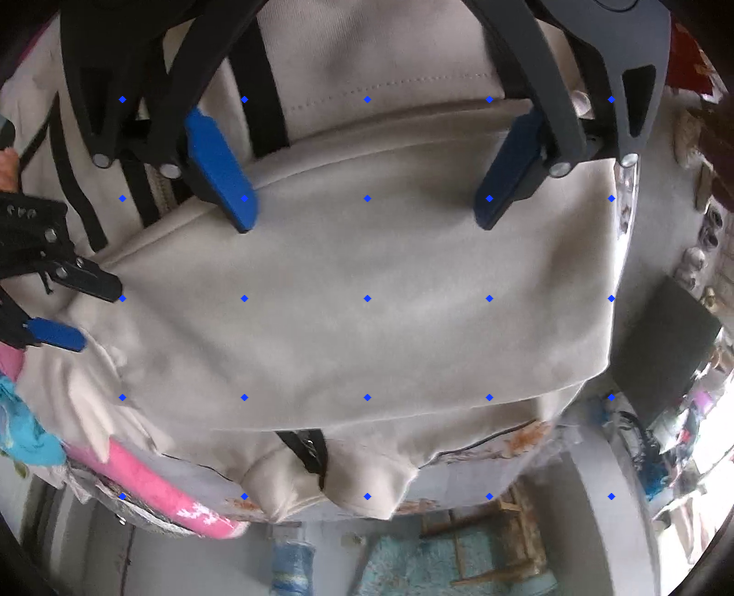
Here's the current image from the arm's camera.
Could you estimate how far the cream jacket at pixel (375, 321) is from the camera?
~142 mm

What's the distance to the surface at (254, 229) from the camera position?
~110 mm

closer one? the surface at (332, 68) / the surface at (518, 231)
the surface at (332, 68)

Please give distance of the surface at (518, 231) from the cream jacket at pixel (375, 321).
~82 mm

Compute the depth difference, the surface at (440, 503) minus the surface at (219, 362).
~222 mm

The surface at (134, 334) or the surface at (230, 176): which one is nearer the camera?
the surface at (230, 176)

